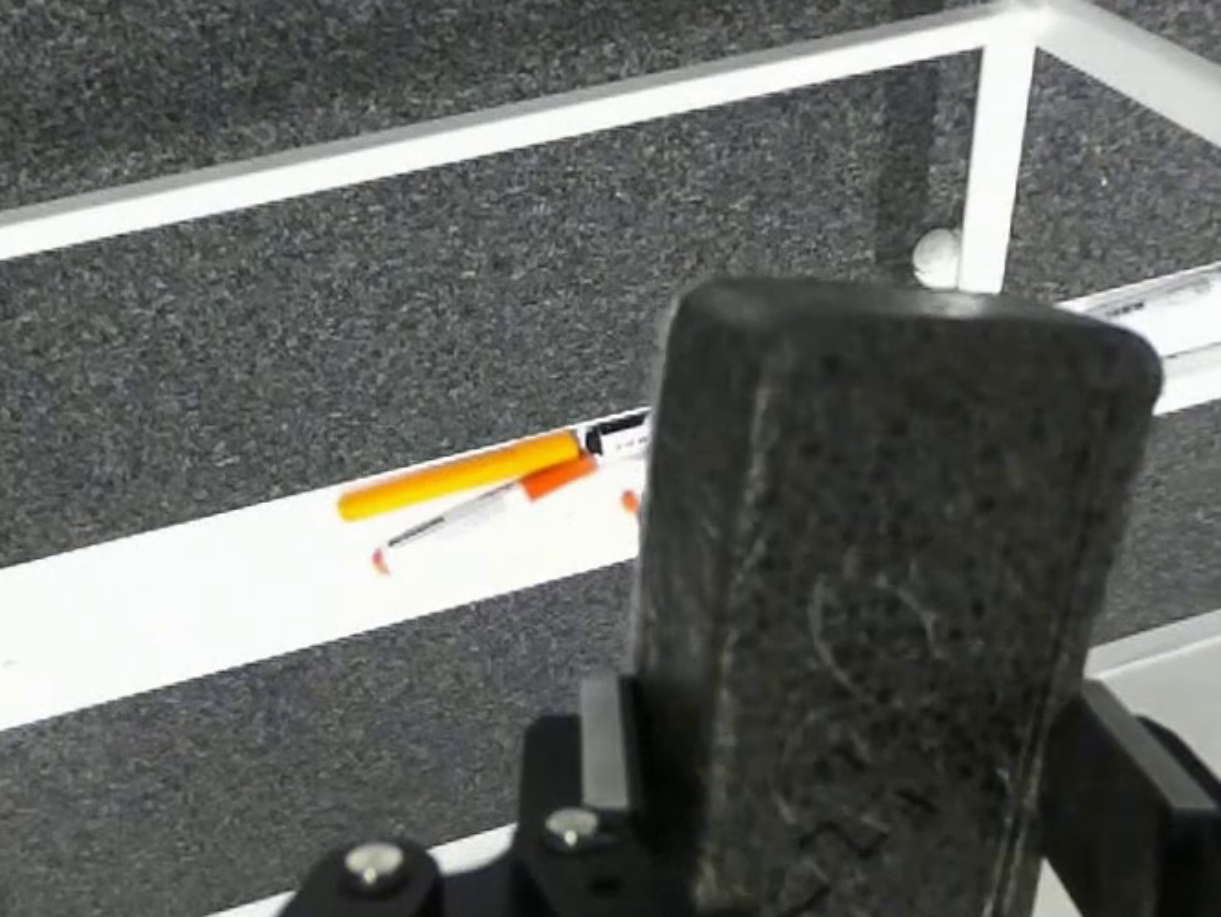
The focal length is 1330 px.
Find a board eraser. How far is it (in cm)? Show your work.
Pixel: (897, 446)
Edge pixels: (636, 587), (1073, 694)
Size in pixels = √((1073 - 636)² + (694 - 587)²) = 450 px
Real size ≈ 5.2 cm
Distance = focal length × real size / size in pixels = 1330 × 5.2 / 450 = 15.4 cm
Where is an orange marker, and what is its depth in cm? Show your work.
Pixel: (556, 477)
Edge pixels: (373, 564), (590, 457)
Size in pixels = √((590 - 373)² + (564 - 457)²) = 242 px
Real size ≈ 13.4 cm
Distance = focal length × real size / size in pixels = 1330 × 13.4 / 242 = 73.6 cm
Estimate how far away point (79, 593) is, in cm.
69.1
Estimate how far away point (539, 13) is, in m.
1.28
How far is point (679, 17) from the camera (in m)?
1.33
